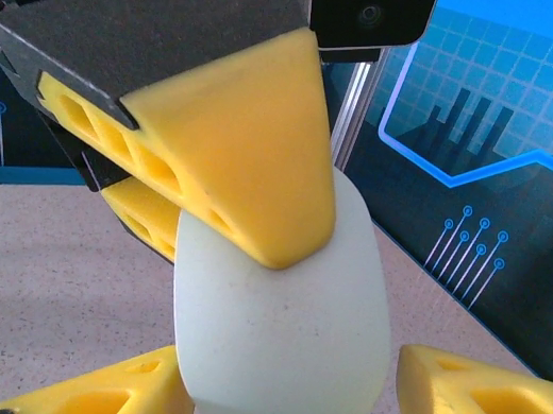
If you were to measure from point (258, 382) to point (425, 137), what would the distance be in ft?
2.52

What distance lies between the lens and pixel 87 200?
645mm

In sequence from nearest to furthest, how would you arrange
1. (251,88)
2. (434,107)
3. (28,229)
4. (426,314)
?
(251,88) < (28,229) < (426,314) < (434,107)

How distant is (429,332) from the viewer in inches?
22.88

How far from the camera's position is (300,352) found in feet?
0.24

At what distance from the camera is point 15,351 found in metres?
0.40

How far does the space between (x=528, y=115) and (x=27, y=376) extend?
0.70 metres

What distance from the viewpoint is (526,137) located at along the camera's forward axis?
60.4cm

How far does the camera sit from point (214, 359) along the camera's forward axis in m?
0.07

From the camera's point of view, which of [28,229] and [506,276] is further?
[506,276]

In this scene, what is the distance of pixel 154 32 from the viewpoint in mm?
68

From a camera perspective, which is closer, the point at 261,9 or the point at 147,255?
the point at 261,9

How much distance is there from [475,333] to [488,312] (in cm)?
6.6

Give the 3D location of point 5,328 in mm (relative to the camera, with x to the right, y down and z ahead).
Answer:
(-268, 121, 416)

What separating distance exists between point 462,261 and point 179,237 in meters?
0.71

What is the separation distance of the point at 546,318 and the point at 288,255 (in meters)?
0.65

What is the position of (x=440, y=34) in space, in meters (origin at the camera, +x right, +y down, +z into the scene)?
(0.295, -0.311, 0.738)

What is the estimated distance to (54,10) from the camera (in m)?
0.07

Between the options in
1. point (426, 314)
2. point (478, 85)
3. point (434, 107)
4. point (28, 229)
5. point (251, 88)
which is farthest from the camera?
point (434, 107)

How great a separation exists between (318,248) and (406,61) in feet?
2.71

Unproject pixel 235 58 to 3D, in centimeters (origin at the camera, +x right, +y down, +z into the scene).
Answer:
(-0.6, -2.3, 6.5)

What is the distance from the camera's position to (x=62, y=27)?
69mm

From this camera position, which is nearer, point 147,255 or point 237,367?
point 237,367
